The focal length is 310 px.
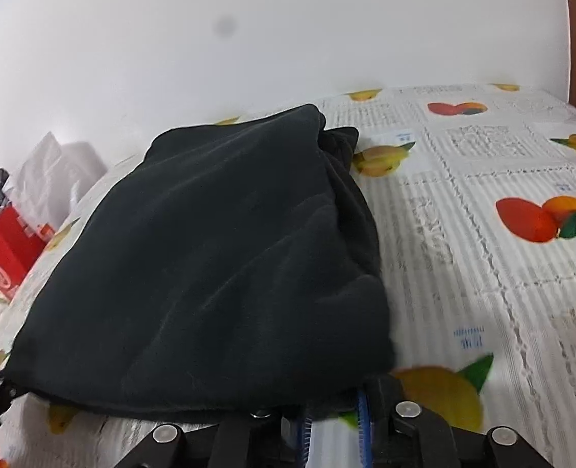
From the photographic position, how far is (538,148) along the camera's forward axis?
23.9cm

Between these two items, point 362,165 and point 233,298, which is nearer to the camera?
point 233,298

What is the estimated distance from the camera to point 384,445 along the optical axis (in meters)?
0.063

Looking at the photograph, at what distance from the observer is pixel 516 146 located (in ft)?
0.820

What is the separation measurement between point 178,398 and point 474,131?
1.160 feet

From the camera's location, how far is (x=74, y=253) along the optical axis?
0.221m

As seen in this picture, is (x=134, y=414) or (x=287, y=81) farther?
(x=287, y=81)

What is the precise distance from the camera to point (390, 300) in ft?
0.543

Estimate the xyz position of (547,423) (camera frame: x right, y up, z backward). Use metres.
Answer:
(0.109, -0.080, -0.082)

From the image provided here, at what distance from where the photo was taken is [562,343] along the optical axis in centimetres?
10.6

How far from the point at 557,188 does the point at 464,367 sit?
0.615 feet

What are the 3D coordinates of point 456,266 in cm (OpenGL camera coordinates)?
(9.9, -1.8, -16.7)

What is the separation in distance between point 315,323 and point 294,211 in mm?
61

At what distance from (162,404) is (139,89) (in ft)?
1.982

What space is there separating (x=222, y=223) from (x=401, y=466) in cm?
13.3

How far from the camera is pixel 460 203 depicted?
0.208m

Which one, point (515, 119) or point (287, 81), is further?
point (287, 81)

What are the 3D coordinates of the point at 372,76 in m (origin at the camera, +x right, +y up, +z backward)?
(0.130, 0.268, -0.470)

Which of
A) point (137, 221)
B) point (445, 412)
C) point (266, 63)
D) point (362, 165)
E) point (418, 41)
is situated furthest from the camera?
point (266, 63)

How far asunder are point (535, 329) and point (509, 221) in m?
0.089

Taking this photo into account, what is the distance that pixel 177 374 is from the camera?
108 millimetres

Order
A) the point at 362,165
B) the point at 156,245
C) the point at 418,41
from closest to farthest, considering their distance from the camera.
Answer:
the point at 156,245 < the point at 362,165 < the point at 418,41

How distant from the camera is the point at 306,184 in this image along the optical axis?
0.518ft
